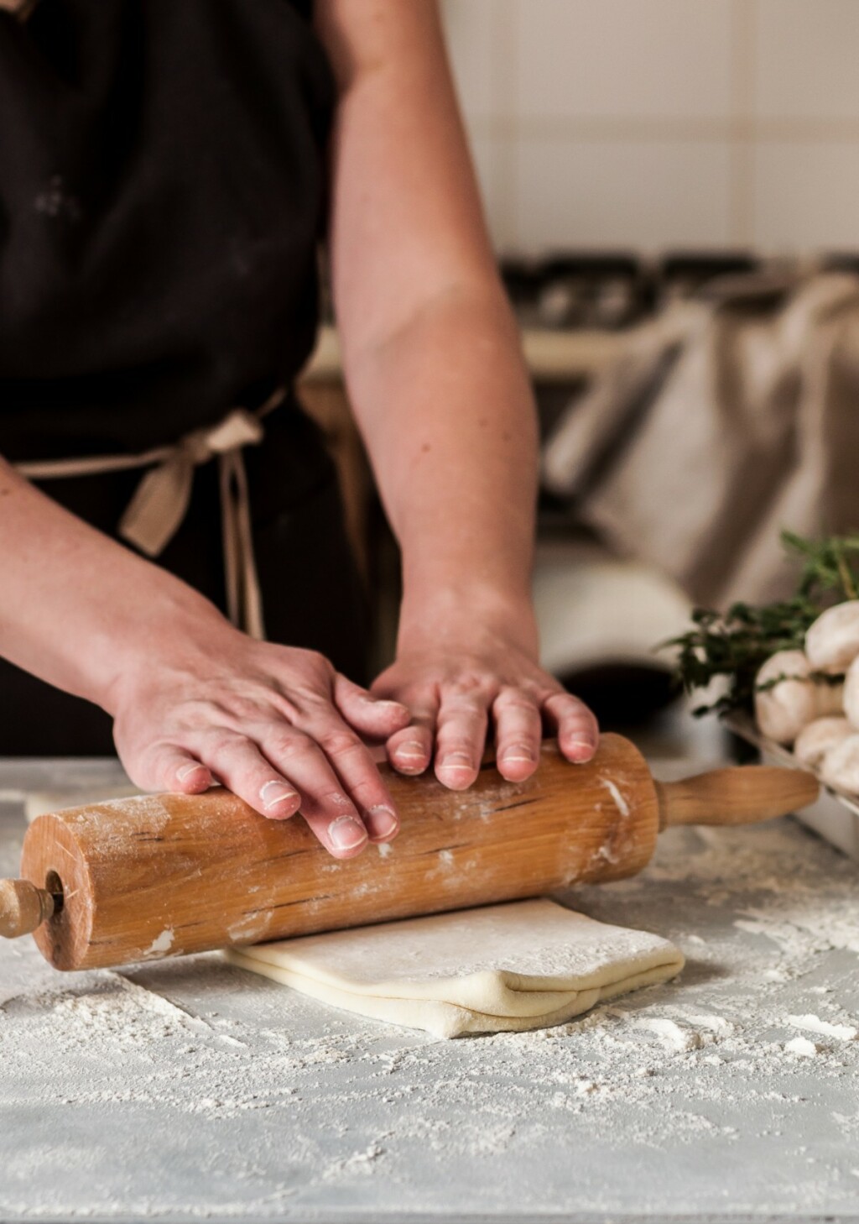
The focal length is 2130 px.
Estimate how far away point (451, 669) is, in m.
0.971
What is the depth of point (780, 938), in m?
0.887
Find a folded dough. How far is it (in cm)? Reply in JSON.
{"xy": [469, 966], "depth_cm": 83.2}
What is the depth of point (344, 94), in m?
1.192
